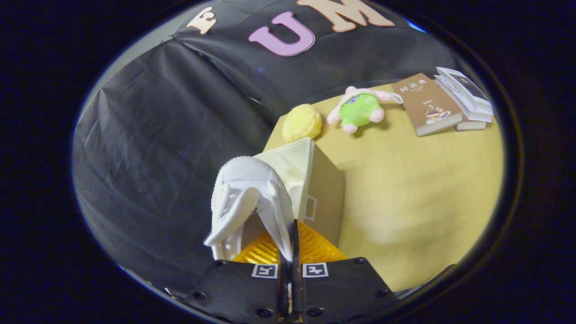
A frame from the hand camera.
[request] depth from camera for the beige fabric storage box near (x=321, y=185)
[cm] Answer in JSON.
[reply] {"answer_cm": 25.2}
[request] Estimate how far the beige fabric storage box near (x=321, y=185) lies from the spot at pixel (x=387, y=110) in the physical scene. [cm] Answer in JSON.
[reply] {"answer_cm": 40.2}
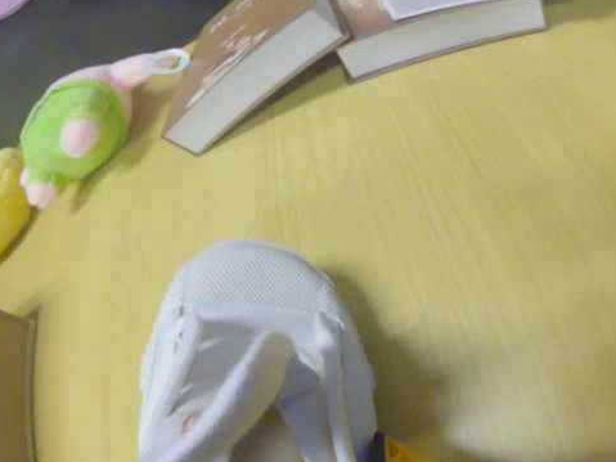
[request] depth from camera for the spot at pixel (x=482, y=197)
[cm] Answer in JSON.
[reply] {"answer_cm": 20.0}
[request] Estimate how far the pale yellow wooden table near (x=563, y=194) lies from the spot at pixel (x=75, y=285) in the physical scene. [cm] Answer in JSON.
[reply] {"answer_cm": 38.8}
